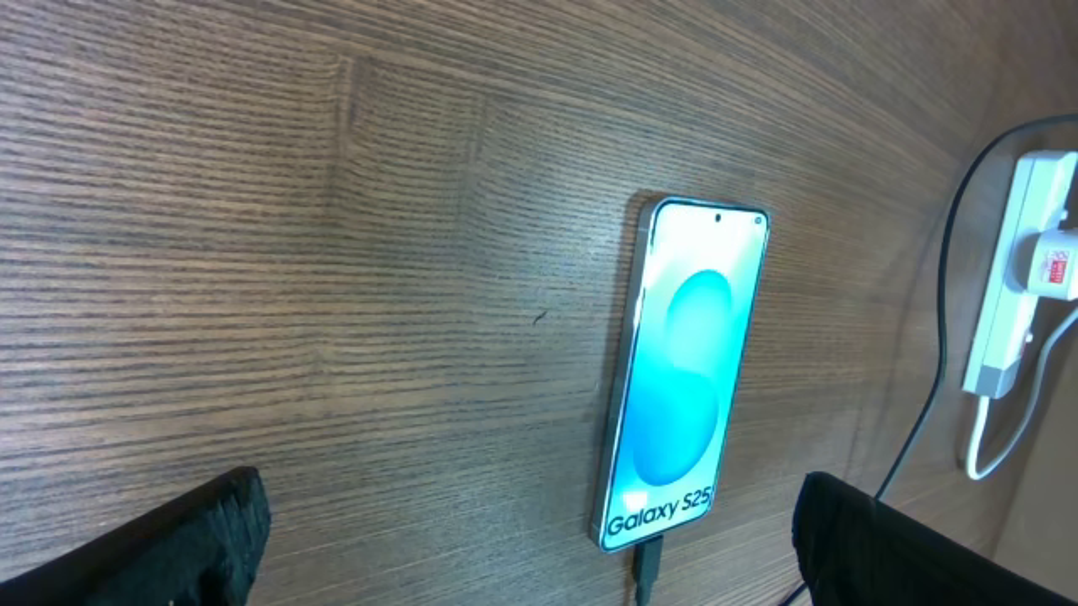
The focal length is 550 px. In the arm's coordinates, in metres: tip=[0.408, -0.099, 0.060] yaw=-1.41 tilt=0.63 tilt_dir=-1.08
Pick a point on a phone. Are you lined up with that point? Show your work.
Phone: pixel (701, 238)
Where the gripper would land if it went straight down: (386, 364)
Error right in the picture ≈ 0.121 m
Error up in the picture ≈ 0.028 m
Picture right, in the arm's axes = (cos(yaw), sin(yaw)) = (cos(-1.41), sin(-1.41)) = (0.160, -0.987)
Picture up, in the arm's axes = (-sin(yaw), cos(yaw)) = (0.987, 0.160)
Move = error right × picture right + error up × picture up = 0.121 × (0.160, -0.987) + 0.028 × (0.987, 0.160) = (0.047, -0.115) m
Target = tip + move = (0.408, -0.099) + (0.047, -0.115) = (0.455, -0.214) m
Length of the move = √(0.047² + (-0.115)²) = 0.124 m
Lined up (within 0.02 m)? 0.124 ≥ 0.02, so no
